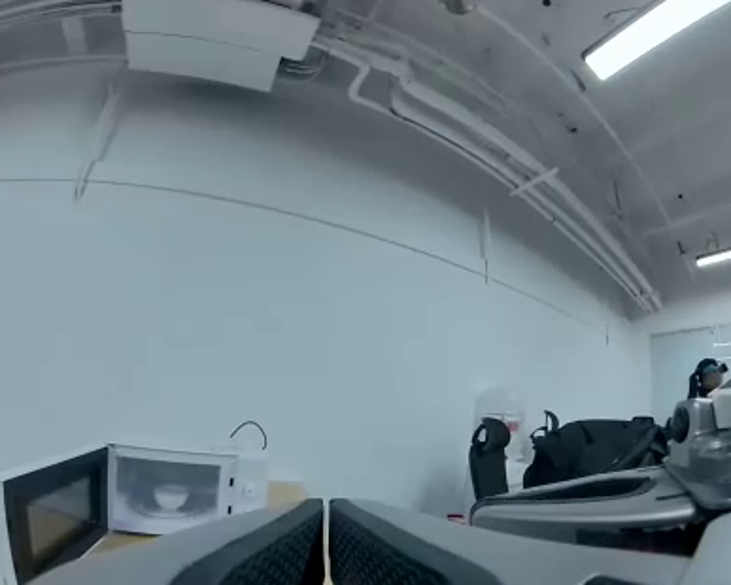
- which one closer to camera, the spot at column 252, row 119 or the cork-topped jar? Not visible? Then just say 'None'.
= None
- Would the small white bowl be more than 1.1 m from the camera in this shot? Write 1 for yes and 0 for no. Not visible? Then just say 'None'.
= 0
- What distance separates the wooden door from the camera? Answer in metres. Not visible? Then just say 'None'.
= None
